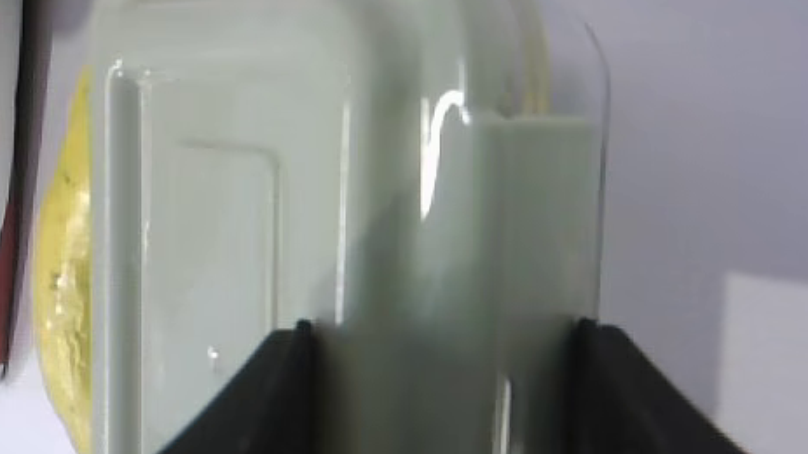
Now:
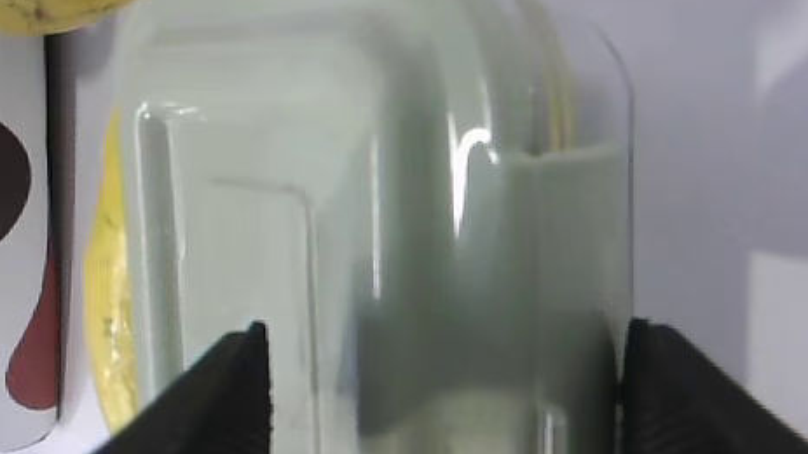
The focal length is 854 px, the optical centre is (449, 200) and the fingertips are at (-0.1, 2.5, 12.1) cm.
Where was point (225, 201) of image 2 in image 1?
[194, 162]
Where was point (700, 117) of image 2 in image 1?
[678, 122]
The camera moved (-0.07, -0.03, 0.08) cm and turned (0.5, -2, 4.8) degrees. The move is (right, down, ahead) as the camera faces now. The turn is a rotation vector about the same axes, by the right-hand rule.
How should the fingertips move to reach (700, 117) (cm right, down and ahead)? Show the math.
Match in image 1: (678, 122)
Lens distortion: small
Without the rotation = (678, 122) rotated by (-0.5, 2, -4.8) degrees = (703, 108)
Shift in y = 108 − 117 = -9 px, too small to triangulate
Depth ≈ 14.5 cm
Right of the camera = (x − centre x) × depth ÷ focal length = (700 − 449) × 14.5 ÷ 854 = 4.3 cm
Down from the camera = (y − centre y) × depth ÷ focal length = (117 − 200) × 14.5 ÷ 854 = -1.4 cm
Offset = (right, down, depth) − fingertips = (4.3, -1.4, 14.5) − (-0.1, 2.5, 12.1) = (4.4, -3.9, 2.4) cm
If I closed now, would that point be between the fingertips? no
